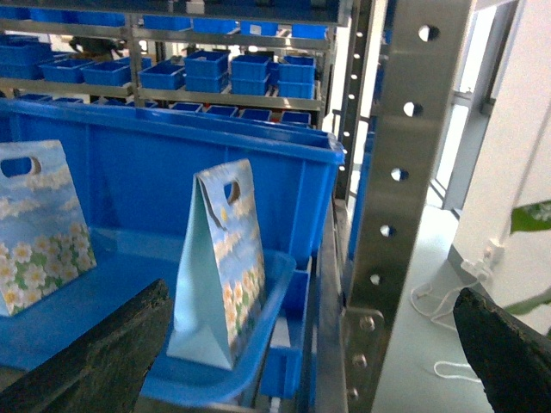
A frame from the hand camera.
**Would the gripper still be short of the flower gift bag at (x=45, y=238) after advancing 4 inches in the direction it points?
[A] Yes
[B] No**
A

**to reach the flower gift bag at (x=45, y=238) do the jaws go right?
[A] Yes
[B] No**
B

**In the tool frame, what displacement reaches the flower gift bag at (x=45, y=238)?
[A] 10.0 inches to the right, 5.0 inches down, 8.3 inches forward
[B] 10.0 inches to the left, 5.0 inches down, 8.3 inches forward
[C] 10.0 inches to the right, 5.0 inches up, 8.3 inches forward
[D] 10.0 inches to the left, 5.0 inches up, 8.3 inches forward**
B

